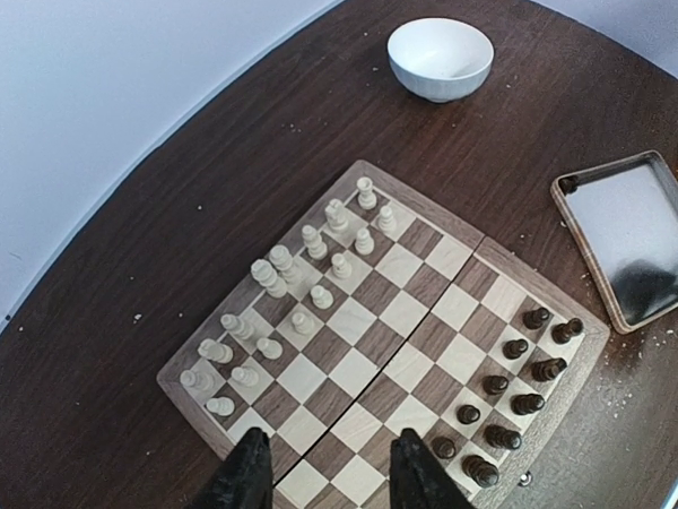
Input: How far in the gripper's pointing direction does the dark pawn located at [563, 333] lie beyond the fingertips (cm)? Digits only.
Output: 14.0
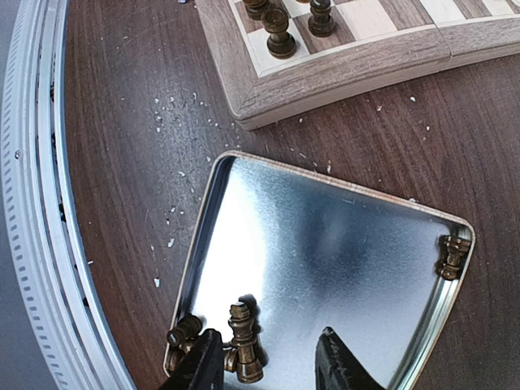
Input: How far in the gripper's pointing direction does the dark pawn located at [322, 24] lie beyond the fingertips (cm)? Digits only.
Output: 10.2
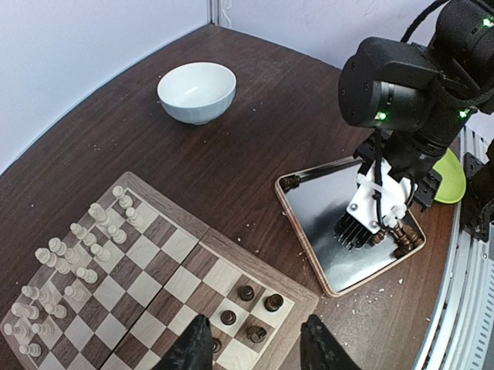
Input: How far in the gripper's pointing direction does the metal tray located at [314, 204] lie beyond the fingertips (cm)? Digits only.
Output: 23.9
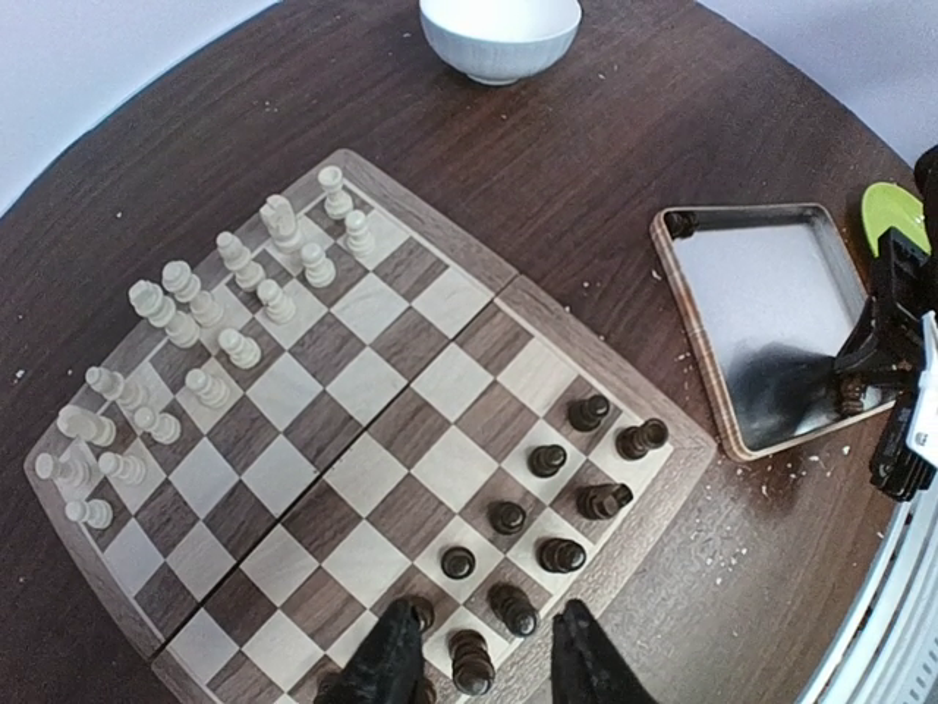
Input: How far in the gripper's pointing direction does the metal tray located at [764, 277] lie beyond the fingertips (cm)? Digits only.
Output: 24.1
